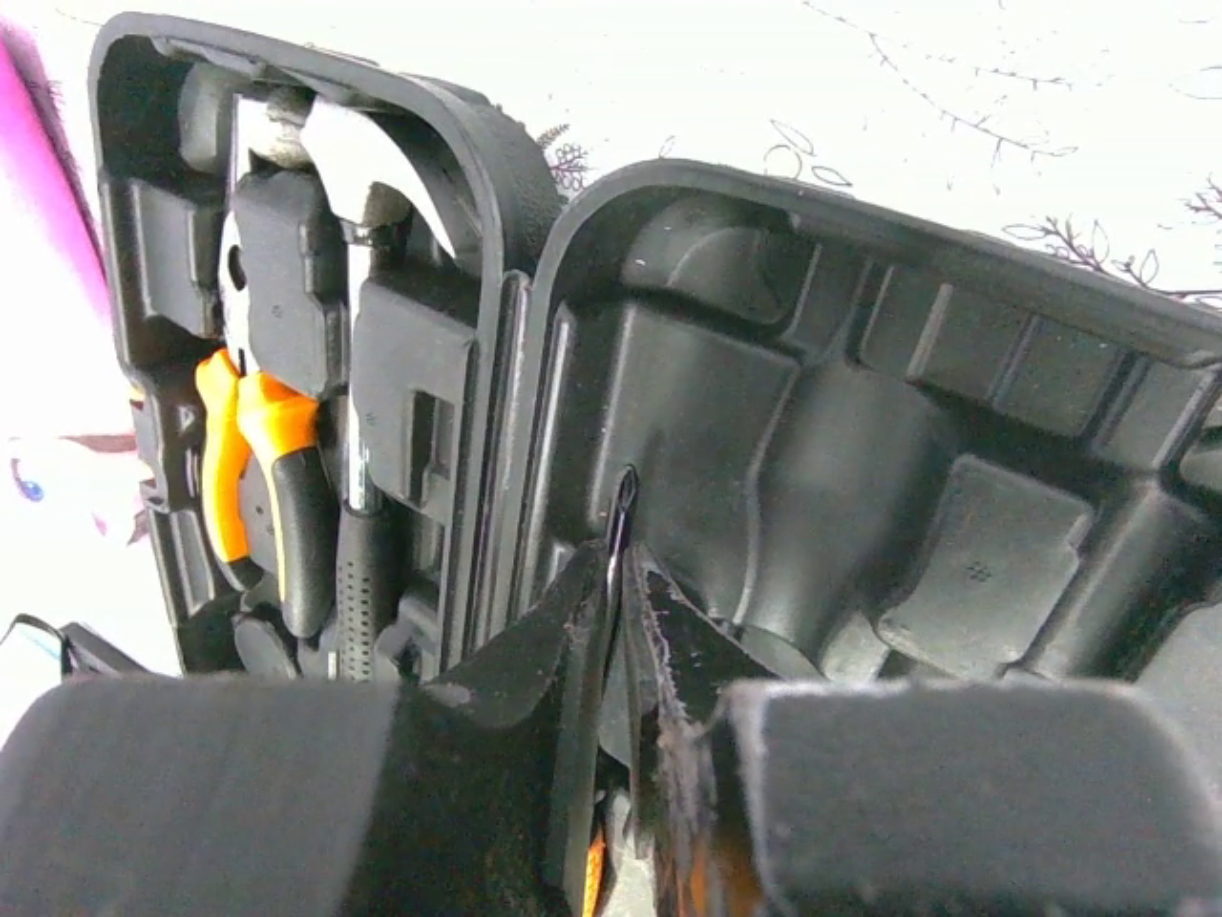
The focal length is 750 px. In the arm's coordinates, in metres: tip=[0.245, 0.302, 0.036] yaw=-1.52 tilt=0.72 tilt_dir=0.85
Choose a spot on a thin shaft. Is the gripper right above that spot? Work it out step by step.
Thin shaft: pixel (623, 509)
Where the gripper would land: (647, 534)
Offset right in the image: about -0.002 m
Offset up in the image: about 0.009 m
Image right, in the arm's axes = (cos(yaw), sin(yaw)) = (cos(-1.52), sin(-1.52)) = (0.051, -0.999)
Image up, in the arm's axes = (-sin(yaw), cos(yaw)) = (0.999, 0.051)
Move = offset right * image right + offset up * image up = -0.002 * (0.051, -0.999) + 0.009 * (0.999, 0.051) = (0.009, 0.002) m
Goal = tip + move = (0.245, 0.302) + (0.009, 0.002) = (0.254, 0.304) m
Distance to move = sqrt(0.009^2 + 0.002^2) = 0.009 m
Lined up (within 0.02 m)? 0.009 < 0.02, so yes
